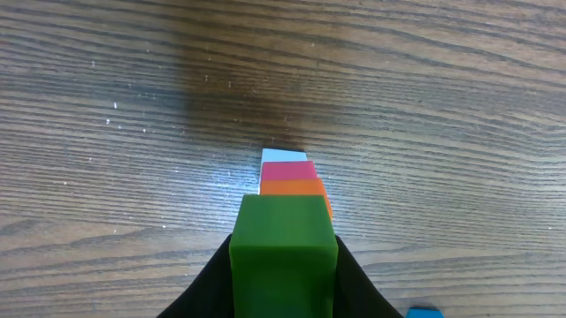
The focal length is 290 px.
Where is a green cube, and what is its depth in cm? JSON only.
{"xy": [283, 238], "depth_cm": 7.5}
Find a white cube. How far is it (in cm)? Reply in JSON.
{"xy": [283, 155], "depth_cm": 17.0}
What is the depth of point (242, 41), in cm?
15.0
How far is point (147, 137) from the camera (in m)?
0.167
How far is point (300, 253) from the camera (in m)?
0.073
